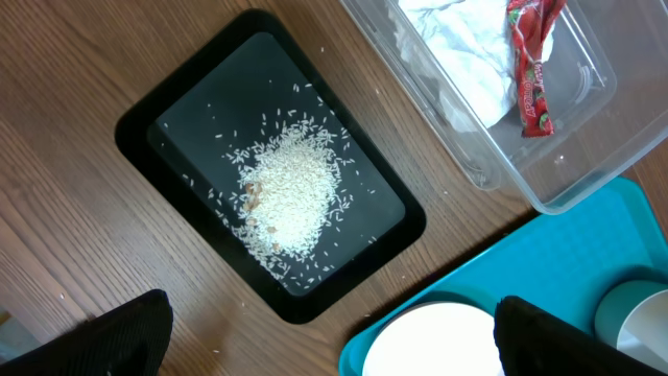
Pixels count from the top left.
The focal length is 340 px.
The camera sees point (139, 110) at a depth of 33.8 centimeters.
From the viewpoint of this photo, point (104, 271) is 37.0 centimeters away.
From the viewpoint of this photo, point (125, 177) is 35.1 centimeters away.
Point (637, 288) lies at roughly 39.7 centimeters from the camera.
